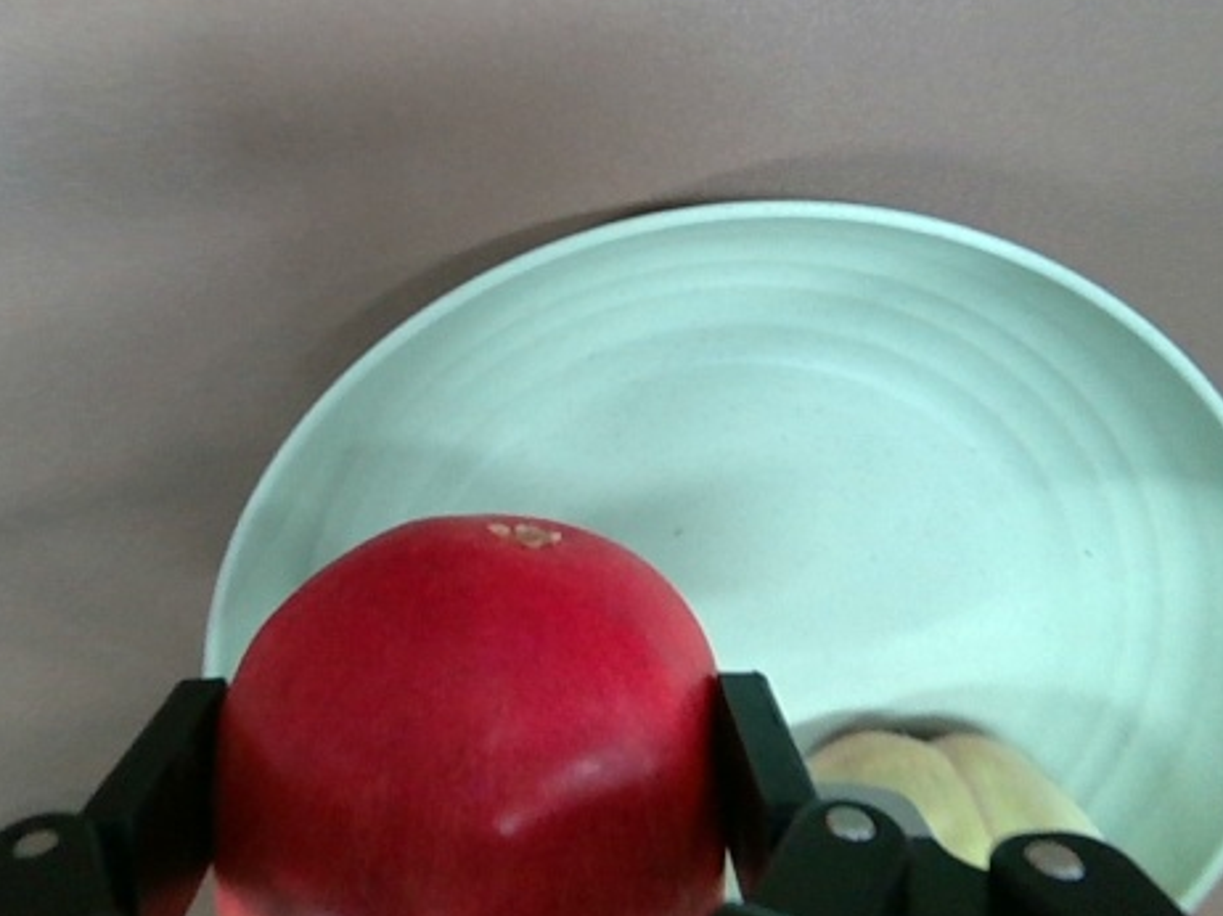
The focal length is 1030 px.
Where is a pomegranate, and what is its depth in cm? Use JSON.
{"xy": [467, 782], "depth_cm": 11.2}
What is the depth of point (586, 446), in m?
0.212
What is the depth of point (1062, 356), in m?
0.195
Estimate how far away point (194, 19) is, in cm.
19.1
